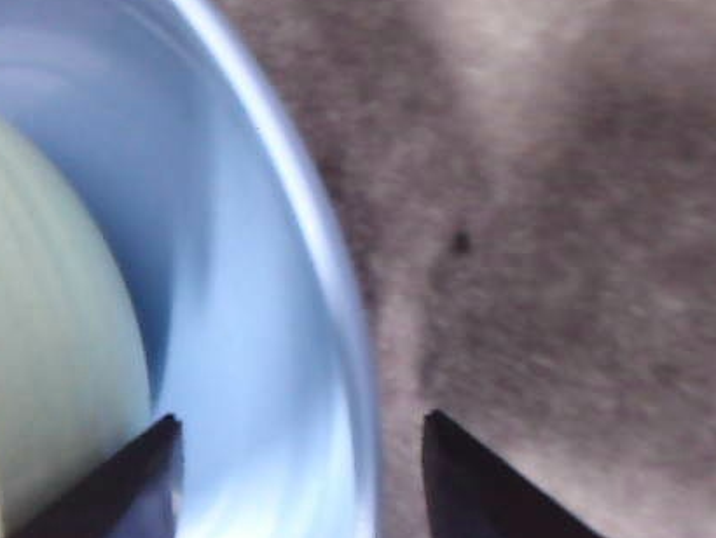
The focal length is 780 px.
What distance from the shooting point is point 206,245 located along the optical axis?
0.144 metres

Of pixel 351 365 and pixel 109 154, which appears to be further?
pixel 109 154

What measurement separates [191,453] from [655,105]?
106mm

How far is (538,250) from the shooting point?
12.2 centimetres

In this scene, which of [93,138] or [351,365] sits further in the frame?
[93,138]

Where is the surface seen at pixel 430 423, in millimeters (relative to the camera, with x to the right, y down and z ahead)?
(11, 23, 119)

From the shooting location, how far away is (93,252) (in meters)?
0.124

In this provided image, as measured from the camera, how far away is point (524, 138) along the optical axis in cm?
12.0

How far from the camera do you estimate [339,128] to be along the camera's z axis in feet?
0.437

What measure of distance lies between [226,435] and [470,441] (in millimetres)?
58

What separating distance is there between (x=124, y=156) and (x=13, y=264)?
0.051 meters

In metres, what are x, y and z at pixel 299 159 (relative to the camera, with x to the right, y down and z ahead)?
(-0.008, -0.016, 0.113)

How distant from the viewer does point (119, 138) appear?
0.488 ft

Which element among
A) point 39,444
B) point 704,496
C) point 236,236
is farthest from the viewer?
point 236,236

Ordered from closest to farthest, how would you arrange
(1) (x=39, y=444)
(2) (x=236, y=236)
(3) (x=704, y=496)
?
(1) (x=39, y=444) → (3) (x=704, y=496) → (2) (x=236, y=236)

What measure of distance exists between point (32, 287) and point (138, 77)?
5.3 centimetres

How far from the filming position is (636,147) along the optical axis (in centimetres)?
11.3

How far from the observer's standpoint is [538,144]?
0.119m

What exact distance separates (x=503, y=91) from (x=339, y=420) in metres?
0.059

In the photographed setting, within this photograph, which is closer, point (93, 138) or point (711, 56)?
point (711, 56)

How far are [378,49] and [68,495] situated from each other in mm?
81

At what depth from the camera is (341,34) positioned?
0.426ft

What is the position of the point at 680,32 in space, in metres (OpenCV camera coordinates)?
(0.042, -0.031, 0.107)
